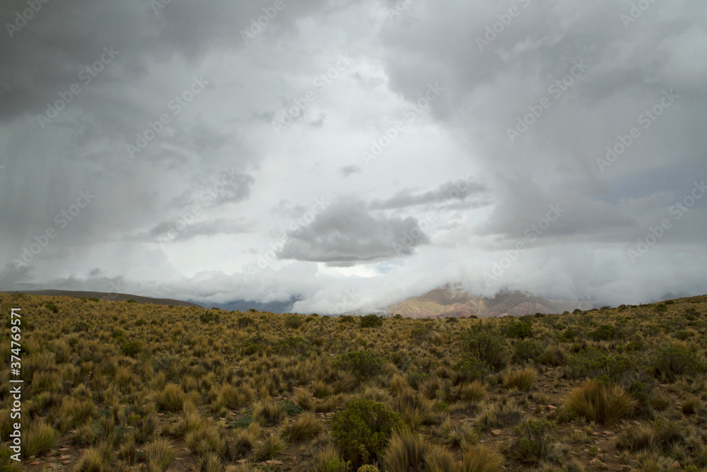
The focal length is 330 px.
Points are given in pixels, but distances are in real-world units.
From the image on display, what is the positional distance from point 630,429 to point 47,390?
14043 mm

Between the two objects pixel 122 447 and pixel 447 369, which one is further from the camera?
pixel 447 369

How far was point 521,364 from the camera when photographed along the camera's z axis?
13.1 m

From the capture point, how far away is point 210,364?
1265cm

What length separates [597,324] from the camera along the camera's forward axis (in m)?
22.7

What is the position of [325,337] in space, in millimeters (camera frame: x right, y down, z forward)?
(-1750, 6335, 20453)

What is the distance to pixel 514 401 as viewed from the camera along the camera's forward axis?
8977 millimetres

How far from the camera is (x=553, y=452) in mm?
5914

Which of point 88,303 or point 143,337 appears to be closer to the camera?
point 143,337

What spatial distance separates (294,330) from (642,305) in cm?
4395

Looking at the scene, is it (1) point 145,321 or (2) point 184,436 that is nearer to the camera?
(2) point 184,436

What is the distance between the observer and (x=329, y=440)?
6691mm

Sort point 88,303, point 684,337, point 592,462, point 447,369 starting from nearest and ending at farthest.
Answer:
1. point 592,462
2. point 447,369
3. point 684,337
4. point 88,303

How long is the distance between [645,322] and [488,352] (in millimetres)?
18081

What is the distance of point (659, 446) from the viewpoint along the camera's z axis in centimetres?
615

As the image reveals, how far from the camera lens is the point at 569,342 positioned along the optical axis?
16.5 m

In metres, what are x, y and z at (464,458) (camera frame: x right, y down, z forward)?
(1.85, 3.72, 5.47)

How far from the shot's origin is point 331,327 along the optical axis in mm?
25859

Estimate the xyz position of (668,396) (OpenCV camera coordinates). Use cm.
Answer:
(823, 419, 853)

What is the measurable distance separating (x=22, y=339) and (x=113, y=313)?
31.8ft

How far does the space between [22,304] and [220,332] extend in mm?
14911

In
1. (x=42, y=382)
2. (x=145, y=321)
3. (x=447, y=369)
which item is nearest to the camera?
(x=42, y=382)

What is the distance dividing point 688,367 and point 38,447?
16.8m
